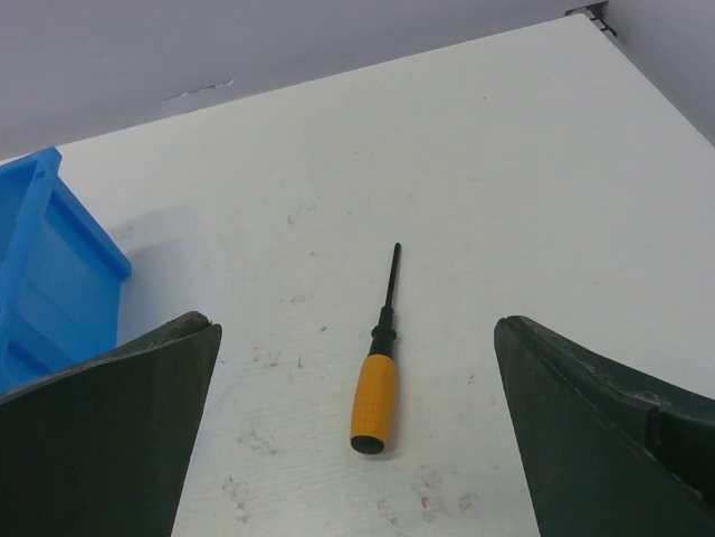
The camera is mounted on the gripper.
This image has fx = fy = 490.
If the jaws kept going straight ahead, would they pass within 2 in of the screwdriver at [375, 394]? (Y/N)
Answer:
N
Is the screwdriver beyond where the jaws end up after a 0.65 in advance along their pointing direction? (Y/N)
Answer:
Y
